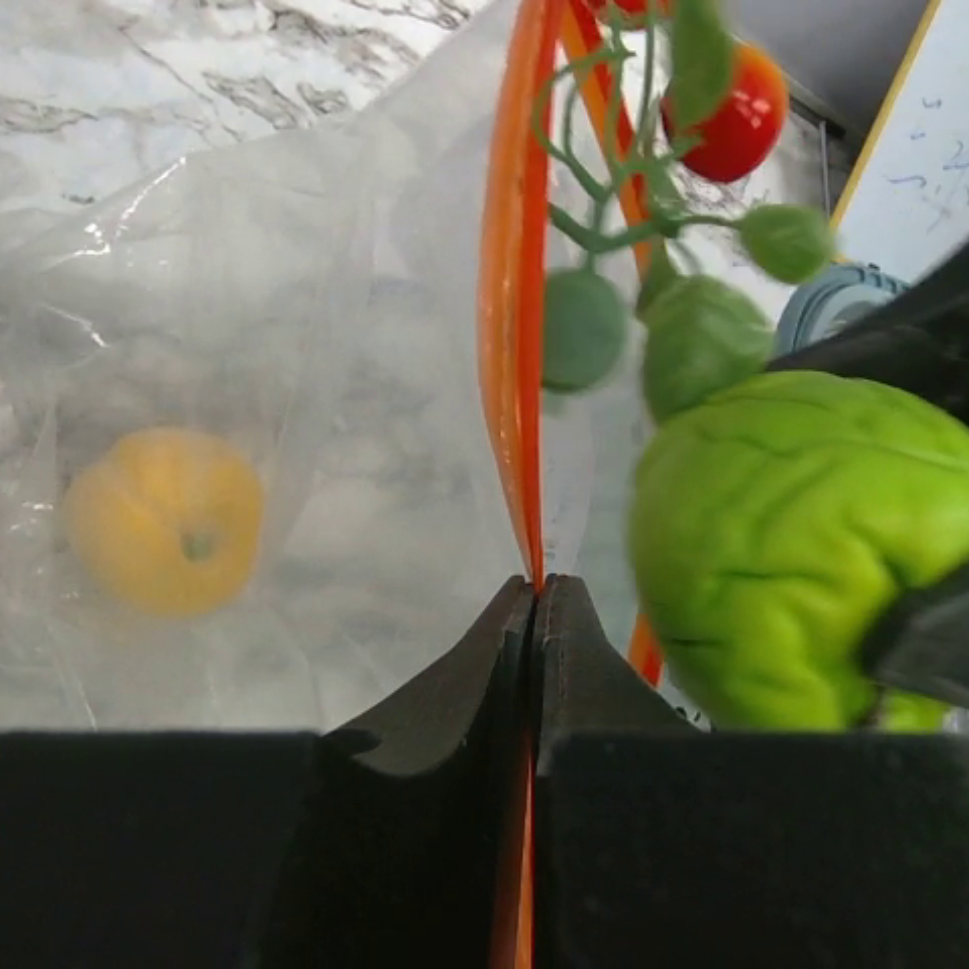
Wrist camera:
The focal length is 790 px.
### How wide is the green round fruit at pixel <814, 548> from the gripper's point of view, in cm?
4.6 cm.

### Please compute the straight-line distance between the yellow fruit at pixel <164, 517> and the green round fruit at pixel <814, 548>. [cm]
26.1 cm.

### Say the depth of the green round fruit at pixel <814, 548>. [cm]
11.6 cm.

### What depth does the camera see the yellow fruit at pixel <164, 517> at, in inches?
11.6 in.

